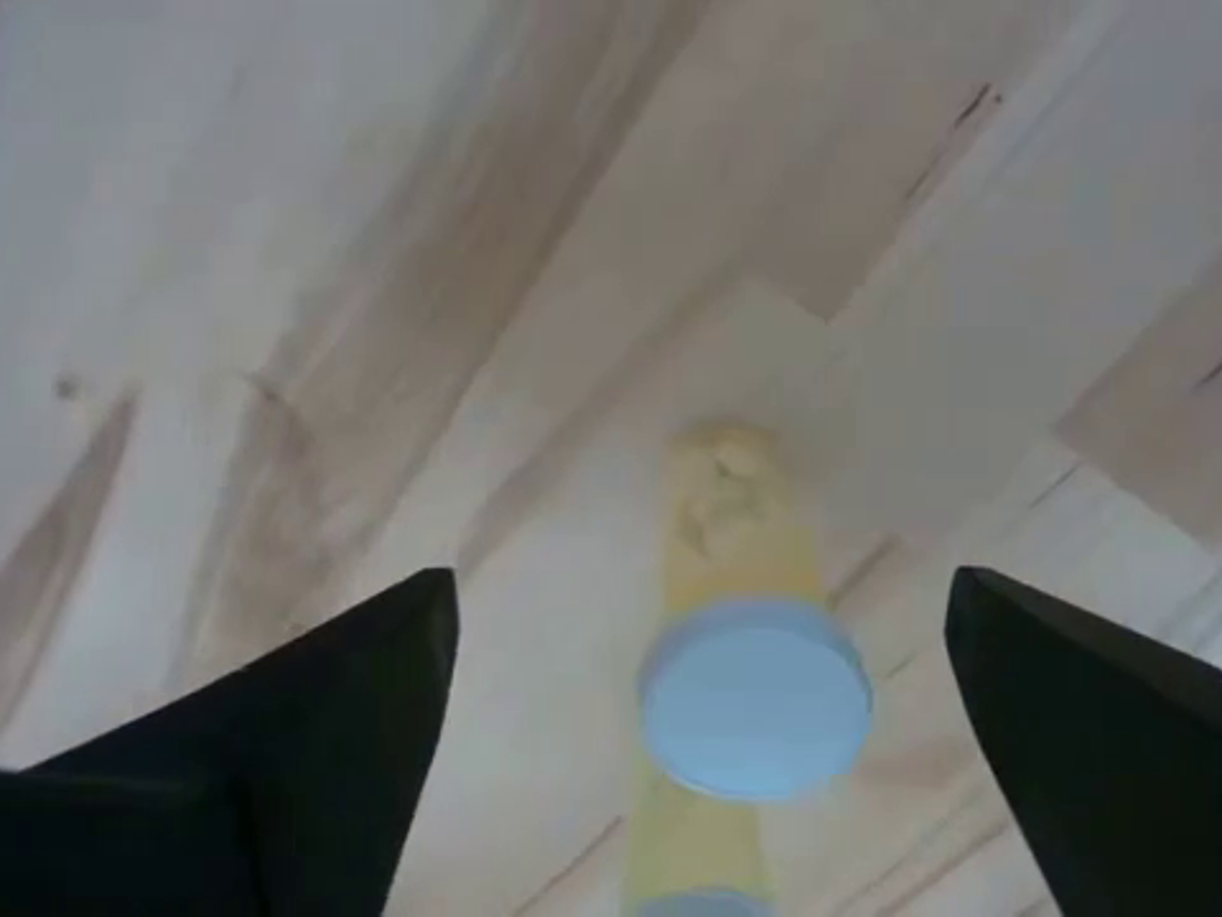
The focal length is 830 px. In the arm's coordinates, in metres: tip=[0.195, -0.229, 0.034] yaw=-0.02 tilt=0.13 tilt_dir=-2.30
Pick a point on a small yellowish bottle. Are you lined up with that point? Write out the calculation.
Small yellowish bottle: pixel (754, 701)
Going straight down, the gripper lands at: (706, 603)
Error right in the image ≈ 0.005 m
Error up in the image ≈ -0.001 m
Image right, in the arm's axes = (cos(yaw), sin(yaw)) = (cos(-0.02), sin(-0.02)) = (1.000, -0.020)
Image up, in the arm's axes = (-sin(yaw), cos(yaw)) = (0.020, 1.000)
Move = error right × image right + error up × image up = 0.005 × (1.000, -0.020) + (-0.001) × (0.020, 1.000) = (0.005, -0.001) m
Goal = tip + move = (0.195, -0.229) + (0.005, -0.001) = (0.200, -0.230) m
Distance to move = √(0.005² + (-0.001)²) = 0.005 m
Lined up (within 0.02 m)? 0.005 < 0.02, so yes
